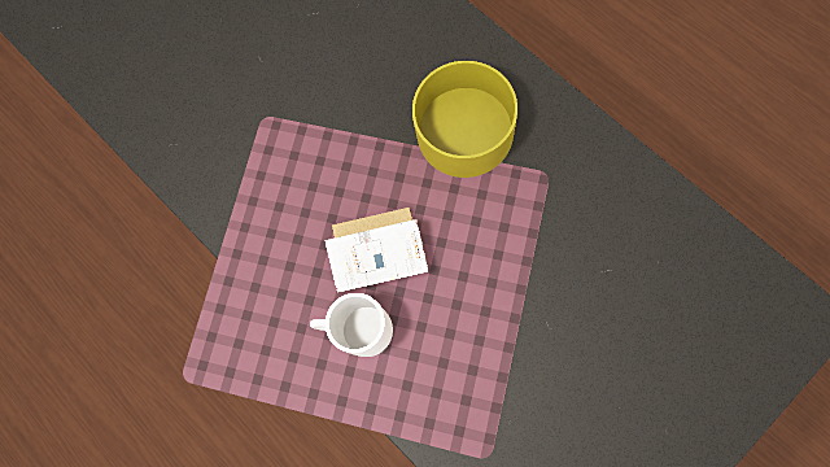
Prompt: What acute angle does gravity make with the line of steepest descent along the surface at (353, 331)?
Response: roughly 90 degrees

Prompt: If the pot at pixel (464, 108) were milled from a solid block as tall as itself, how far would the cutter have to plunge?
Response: roughly 8.0 cm

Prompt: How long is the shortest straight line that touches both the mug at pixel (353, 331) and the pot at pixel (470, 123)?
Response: roughly 22.4 cm

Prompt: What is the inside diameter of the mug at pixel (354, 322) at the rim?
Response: roughly 6.9 cm

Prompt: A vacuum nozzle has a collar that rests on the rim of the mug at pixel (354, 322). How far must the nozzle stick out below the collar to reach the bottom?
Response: roughly 10.0 cm

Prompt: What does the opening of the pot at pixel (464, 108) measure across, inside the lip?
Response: roughly 14.2 cm

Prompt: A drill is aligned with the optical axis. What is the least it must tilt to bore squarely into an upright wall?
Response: roughly 76 degrees

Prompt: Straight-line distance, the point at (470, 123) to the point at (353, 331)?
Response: roughly 36.2 cm

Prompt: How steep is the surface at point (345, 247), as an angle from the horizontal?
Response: roughly 16 degrees

